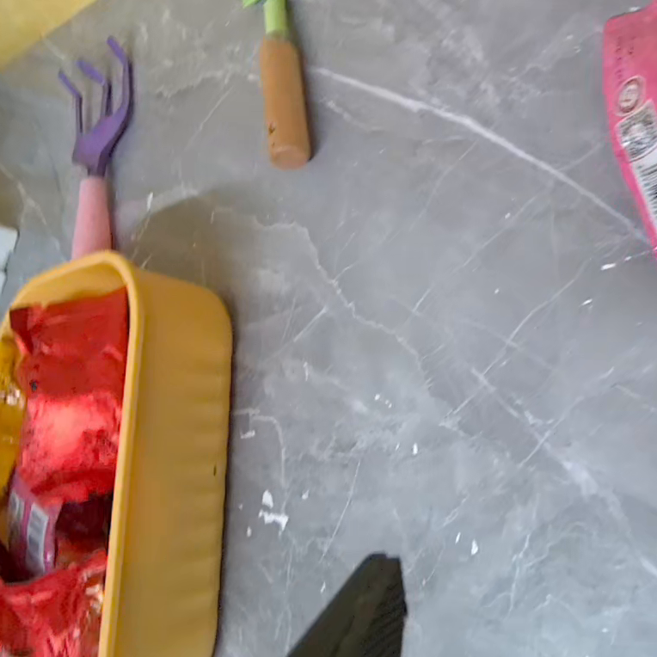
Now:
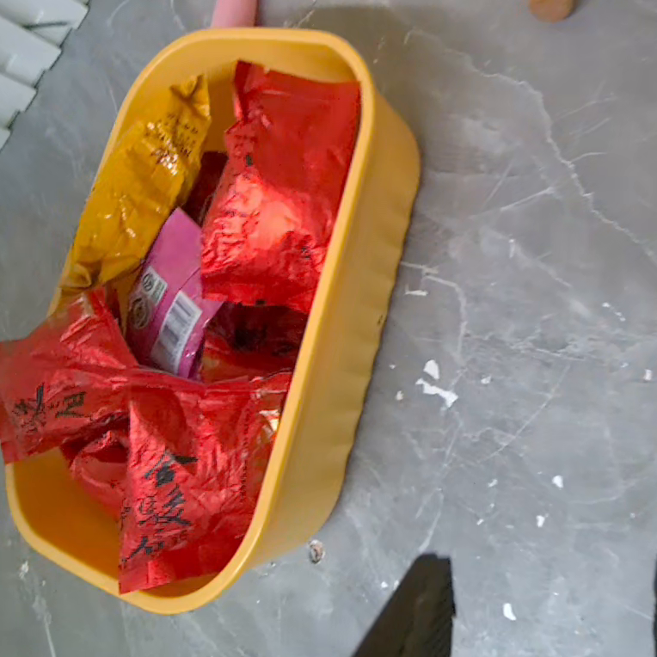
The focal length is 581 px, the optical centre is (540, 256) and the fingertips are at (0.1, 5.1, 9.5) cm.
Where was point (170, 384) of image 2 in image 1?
[1, 592]
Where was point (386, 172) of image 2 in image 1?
[181, 345]
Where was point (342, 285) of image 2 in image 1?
[144, 458]
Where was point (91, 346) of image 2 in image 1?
out of view
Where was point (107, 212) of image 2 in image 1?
out of view
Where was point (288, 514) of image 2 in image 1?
out of view
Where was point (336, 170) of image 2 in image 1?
[115, 365]
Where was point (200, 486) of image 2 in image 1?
out of view
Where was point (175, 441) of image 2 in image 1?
[11, 640]
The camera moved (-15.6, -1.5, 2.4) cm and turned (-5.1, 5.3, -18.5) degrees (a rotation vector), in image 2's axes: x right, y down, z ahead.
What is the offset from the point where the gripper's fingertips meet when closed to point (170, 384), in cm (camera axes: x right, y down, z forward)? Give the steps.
In image 1: (1, 592)
Lens distortion: small
Corrected for the turn = (1, 592) rotated by (5.1, -5.3, 18.5) degrees = (-166, 352)
Parallax in x = -166 - 170 = -336 px
Pixels from centre = -166 - 540 = -706 px
Depth = (focal length * move right - pixels from centre * move ahead) / parallax = (581 * (-15.6) - (-706) * 2.4) / (-336) = (-9063.6 - (-1694.4)) / (-336) = -7369.2 / (-336) = 21.9 cm
Right of the camera: about -14.1 cm
Down from the camera: about 4.5 cm
From the fingertips = (right, down, depth) - fingertips = (-14.1, 4.5, 21.9) - (0.1, 5.1, 9.5) = (-14.2, -0.6, 12.4) cm
If I closed now, would that point be between the fingertips? no
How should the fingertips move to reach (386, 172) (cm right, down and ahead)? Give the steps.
In image 1: (181, 345)
Lens distortion: small
Corrected for the turn = (181, 345) rotated by (5.1, -5.3, 18.5) degrees = (101, 163)
Parallax in x = 101 - 386 = -285 px
Pixels from centre = 101 - 540 = -439 px
Depth = (focal length * move right - pixels from centre * move ahead) / parallax = (581 * (-15.6) - (-439) * 2.4) / (-285) = (-9063.6 - (-1053.6)) / (-285) = -8010 / (-285) = 28.1 cm
Right of the camera: about -7.5 cm
Down from the camera: about -3.8 cm
From the fingertips = (right, down, depth) - fingertips = (-7.5, -3.8, 28.1) - (0.1, 5.1, 9.5) = (-7.6, -8.9, 18.6) cm
If I closed now, would that point be between the fingertips? no
